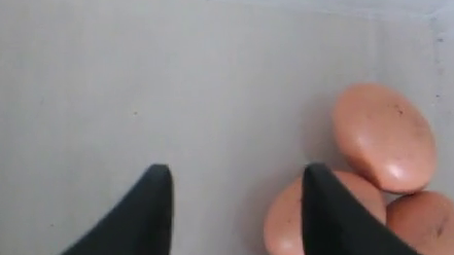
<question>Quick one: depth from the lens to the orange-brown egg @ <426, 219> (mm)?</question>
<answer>Approximately 237 mm.</answer>
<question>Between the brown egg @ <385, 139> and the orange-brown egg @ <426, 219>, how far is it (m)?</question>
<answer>Around 0.041 m.</answer>
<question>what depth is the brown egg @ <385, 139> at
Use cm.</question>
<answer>The brown egg @ <385, 139> sits about 23.9 cm away.</answer>
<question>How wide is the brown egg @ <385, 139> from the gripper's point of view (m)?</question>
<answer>About 0.058 m.</answer>
